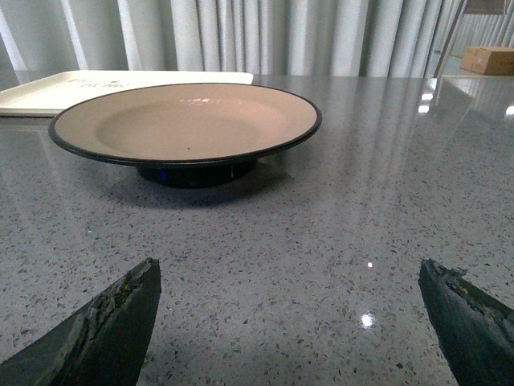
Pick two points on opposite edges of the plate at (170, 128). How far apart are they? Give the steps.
True size ≈ 19.3 cm
Edges: (61, 146), (320, 119)
Size in the image = √((320 - 61)² + (146 - 119)²) = 260 px
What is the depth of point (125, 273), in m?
0.175
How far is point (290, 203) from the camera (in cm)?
24.0
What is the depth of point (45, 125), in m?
0.397
